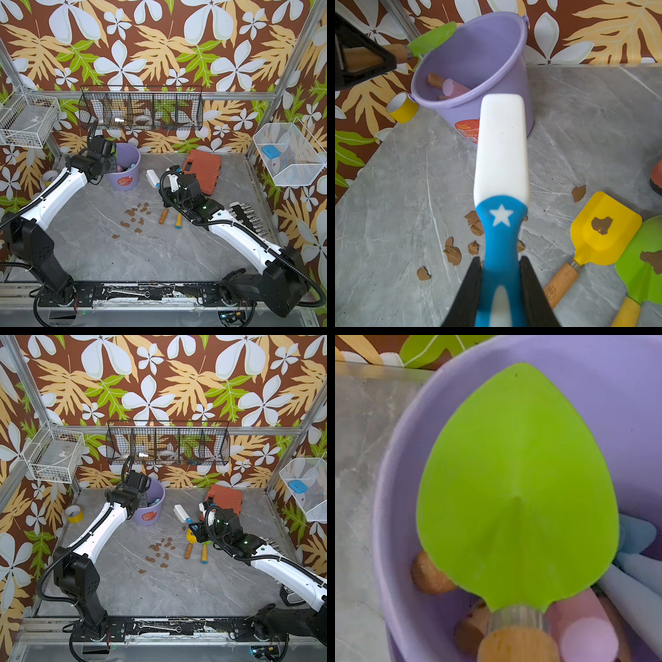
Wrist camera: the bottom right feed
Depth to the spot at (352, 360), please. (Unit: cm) ~48.0 cm
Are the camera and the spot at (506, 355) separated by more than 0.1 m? yep
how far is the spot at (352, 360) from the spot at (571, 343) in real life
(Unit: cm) ~33.8 cm
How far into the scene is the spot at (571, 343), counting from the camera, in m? ~0.222 m
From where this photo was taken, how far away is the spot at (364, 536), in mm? ~368 mm
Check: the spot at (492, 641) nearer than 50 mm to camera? nope
